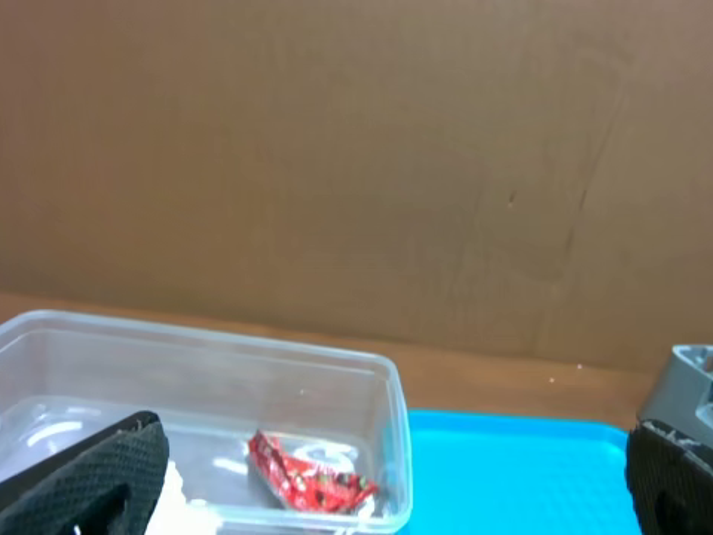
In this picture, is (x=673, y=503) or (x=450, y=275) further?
(x=450, y=275)

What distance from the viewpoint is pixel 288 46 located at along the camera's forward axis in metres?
0.55

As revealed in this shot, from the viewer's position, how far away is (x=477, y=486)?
17.33 inches

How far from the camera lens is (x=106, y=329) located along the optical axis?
42.2 cm

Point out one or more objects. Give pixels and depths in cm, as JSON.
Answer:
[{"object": "tub", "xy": [220, 370], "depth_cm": 43.6}, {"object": "wrapper", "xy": [308, 476], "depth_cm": 39.4}]

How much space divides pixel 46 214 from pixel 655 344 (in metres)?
0.86

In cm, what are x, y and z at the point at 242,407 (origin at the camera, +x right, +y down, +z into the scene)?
(-10.2, 12.8, 45.0)

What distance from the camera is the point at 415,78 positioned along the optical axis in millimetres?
559

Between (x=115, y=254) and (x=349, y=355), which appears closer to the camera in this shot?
(x=349, y=355)

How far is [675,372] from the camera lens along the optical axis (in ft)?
1.78

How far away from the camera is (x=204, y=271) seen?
64.9cm

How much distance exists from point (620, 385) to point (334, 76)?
57.1 centimetres

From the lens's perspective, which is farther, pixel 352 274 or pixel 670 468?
pixel 352 274

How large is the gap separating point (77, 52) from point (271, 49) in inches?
8.32

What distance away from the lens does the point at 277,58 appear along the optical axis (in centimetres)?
55.4

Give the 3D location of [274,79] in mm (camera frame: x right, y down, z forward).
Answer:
(-93, -215, 562)

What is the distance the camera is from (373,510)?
34.7 centimetres

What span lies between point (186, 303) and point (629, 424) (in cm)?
59.4
